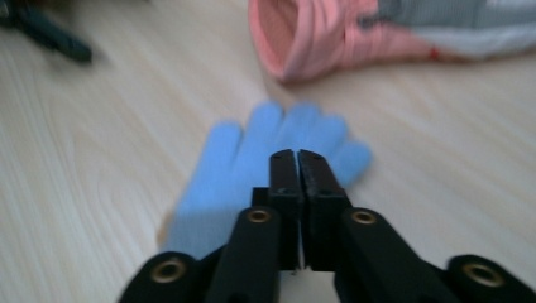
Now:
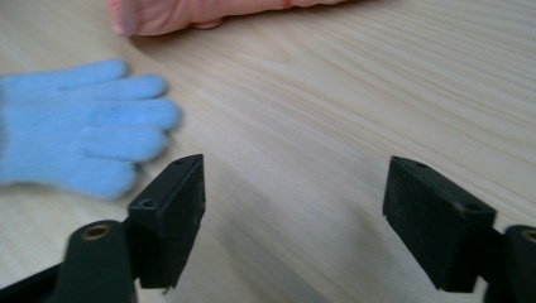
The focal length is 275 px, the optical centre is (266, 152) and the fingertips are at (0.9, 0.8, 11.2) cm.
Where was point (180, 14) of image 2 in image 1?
[335, 61]
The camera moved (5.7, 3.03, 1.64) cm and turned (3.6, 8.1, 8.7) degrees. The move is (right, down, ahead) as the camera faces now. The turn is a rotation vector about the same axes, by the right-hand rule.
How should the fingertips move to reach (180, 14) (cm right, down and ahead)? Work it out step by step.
Match in image 1: (335, 61)
Lens distortion: small
Without the rotation = (335, 61) rotated by (-3.6, -8.1, -8.7) degrees = (281, 75)
Disparity in x = 281 - 180 = 101 px
Pixels from centre = 281 - 266 = 15 px
Depth = (focal length * move right - pixels from centre * move ahead) / disparity = (275 * 5.7 - 15 * 1.64) / 101 = (1567.5 - 24.6) / 101 = 1542.9 / 101 = 15.3 cm
Right of the camera = (x - centre x) * depth / focal length = (180 - 266) * 15.3 / 275 = -4.8 cm
Down from the camera = (y - centre y) * depth / focal length = (14 - 152) * 15.3 / 275 = -7.7 cm
Offset = (right, down, depth) - fingertips = (-4.8, -7.7, 15.3) - (0.9, 0.8, 11.2) = (-5.7, -8.5, 4.1) cm
Between the fingers? no
